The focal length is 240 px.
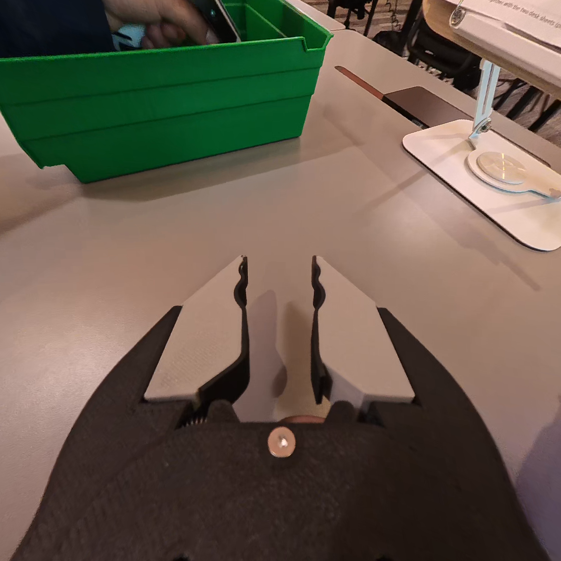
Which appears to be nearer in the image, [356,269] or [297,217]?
[356,269]

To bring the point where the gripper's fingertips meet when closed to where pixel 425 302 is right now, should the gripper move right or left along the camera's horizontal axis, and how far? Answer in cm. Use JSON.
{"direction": "right", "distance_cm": 13.0}

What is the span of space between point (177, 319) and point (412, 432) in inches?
3.09

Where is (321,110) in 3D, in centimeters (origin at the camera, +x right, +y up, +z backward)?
(6.4, 26.2, -36.2)

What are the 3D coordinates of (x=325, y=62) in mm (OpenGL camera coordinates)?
(87, 417, -449)

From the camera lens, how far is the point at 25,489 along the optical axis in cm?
13.0

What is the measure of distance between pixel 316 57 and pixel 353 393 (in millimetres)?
312

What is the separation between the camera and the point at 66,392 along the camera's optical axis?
0.154 m

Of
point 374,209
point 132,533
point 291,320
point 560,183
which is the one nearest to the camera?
point 132,533

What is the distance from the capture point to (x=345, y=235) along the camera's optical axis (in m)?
0.242

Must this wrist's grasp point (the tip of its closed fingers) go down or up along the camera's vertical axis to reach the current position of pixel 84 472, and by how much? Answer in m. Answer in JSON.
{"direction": "down", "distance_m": 0.054}

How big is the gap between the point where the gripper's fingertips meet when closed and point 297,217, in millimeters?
111

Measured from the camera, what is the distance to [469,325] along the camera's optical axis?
0.666 ft

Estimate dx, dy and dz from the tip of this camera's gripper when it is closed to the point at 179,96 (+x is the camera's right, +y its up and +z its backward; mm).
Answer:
(-91, 152, -60)

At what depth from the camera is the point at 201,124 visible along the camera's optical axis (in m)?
0.244

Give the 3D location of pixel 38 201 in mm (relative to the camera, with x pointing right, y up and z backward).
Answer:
(-234, 76, -228)

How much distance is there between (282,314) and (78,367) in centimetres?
14.8

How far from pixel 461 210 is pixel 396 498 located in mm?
325

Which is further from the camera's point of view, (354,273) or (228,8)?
(228,8)

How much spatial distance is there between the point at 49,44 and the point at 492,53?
0.372 m

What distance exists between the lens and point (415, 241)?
246mm

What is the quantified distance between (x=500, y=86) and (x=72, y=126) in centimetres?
354.2

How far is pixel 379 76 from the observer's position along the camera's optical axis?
0.442 metres

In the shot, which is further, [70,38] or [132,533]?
[70,38]

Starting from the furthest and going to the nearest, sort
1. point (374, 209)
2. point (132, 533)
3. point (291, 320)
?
point (374, 209), point (291, 320), point (132, 533)

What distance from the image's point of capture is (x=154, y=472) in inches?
1.78

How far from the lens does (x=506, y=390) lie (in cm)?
17.9
